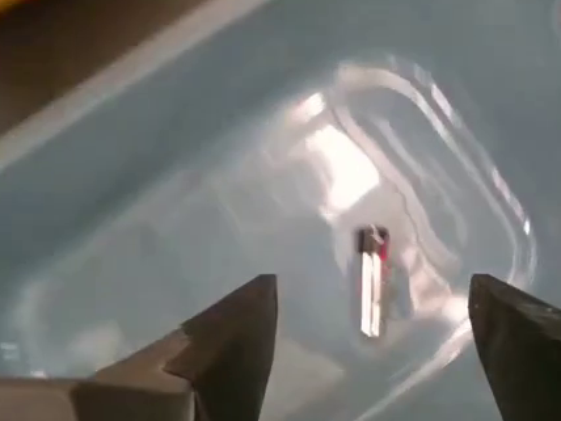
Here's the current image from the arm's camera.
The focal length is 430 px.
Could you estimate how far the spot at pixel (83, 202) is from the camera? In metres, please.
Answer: about 0.185 metres
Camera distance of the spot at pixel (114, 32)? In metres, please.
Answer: about 0.238 metres
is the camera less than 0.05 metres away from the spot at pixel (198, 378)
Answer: no
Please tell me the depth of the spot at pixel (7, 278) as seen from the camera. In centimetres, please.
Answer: about 19.0 centimetres
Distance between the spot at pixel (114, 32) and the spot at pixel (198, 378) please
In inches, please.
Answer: about 8.9 inches
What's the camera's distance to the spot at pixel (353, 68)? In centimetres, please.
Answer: about 21.1 centimetres
